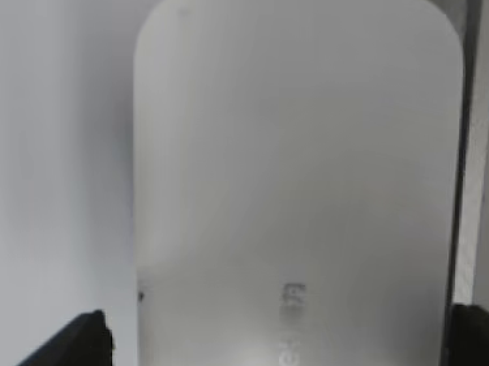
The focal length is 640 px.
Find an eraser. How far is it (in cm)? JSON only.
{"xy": [292, 190], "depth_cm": 12.8}
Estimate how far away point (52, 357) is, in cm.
9.8
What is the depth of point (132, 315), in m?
0.163
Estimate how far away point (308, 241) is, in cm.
13.0
